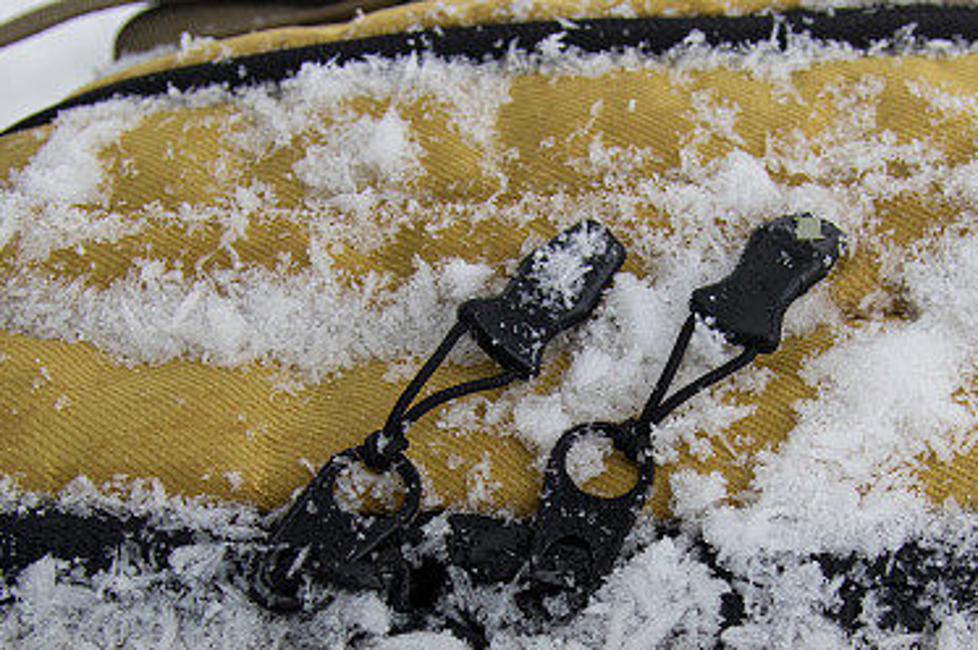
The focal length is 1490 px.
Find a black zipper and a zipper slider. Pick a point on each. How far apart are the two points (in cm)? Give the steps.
Black zipper: at (491, 556), depth ≈ 22.5 cm
Zipper slider: at (743, 326), depth ≈ 22.5 cm
Gap in the image plane ≈ 5.2 cm
Depth gap = 22.5 − 22.5 = 0.0 cm
Distance = √(gap in the image plane² + depth gap²) = √(5.2² + 0.0²) = 5.2 cm
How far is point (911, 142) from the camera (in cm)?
24.6
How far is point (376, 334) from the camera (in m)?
0.245
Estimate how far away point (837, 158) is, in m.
0.246
